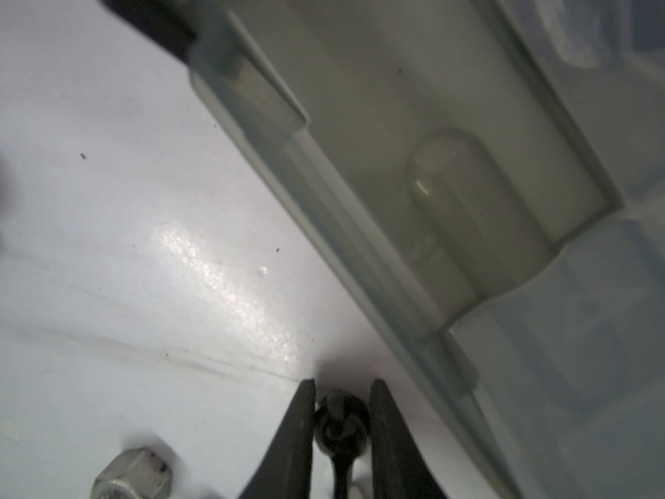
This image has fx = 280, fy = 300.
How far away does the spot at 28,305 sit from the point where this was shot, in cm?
~11.1 cm
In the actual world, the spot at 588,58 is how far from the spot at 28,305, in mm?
~198 mm
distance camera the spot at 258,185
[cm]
~9.1 cm
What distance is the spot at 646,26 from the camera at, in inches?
~2.6 in
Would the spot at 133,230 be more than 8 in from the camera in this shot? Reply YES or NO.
NO
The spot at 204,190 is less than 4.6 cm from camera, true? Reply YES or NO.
NO
